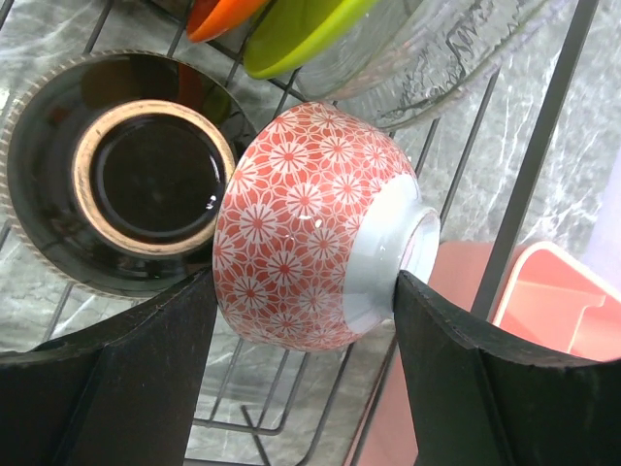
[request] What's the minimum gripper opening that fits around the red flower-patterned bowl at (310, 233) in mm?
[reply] ~67 millimeters.
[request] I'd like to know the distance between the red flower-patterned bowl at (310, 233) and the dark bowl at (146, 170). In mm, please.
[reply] ~60 millimeters.
